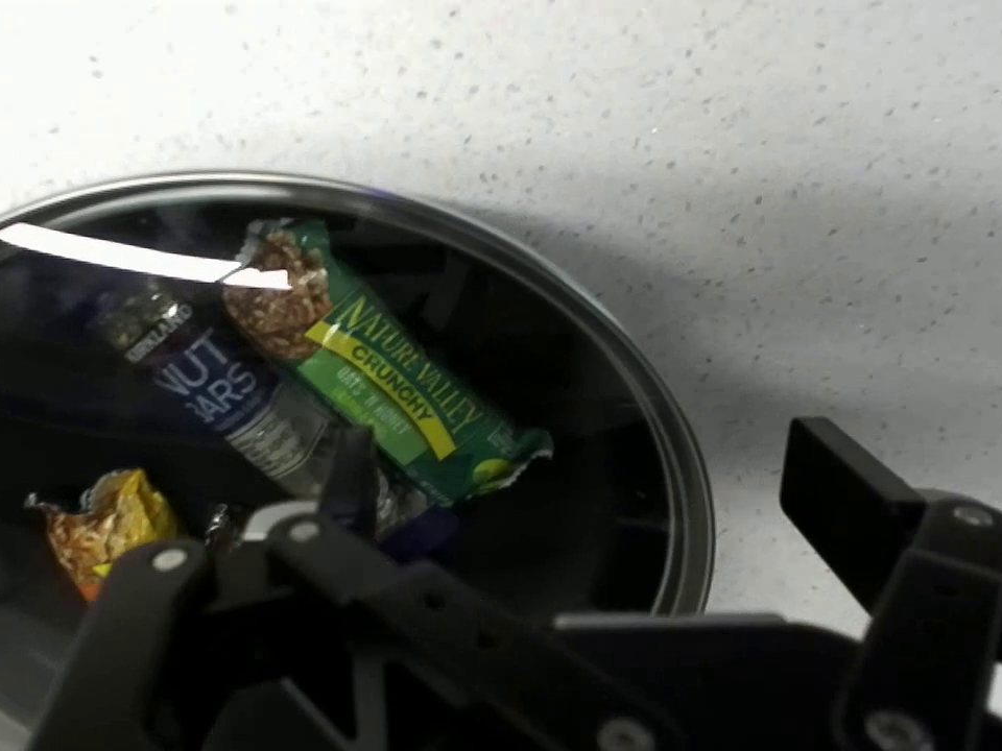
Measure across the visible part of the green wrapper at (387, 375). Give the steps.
Real size ≈ 12.5 cm
Opposite edges: (246, 243), (504, 484)
Apparent size = √((504 − 246)² + (484 − 243)²) = 353 px
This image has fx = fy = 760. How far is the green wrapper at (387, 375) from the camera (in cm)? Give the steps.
Depth = focal length × real size / apparent size = 760 × 12.5 / 353 = 26.9 cm
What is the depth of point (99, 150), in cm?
24.7
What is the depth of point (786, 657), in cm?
8.7
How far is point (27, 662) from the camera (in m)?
0.302
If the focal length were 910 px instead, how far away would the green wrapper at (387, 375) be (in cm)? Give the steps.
Depth = focal length × real size / apparent size = 910 × 12.5 / 353 = 32.2 cm
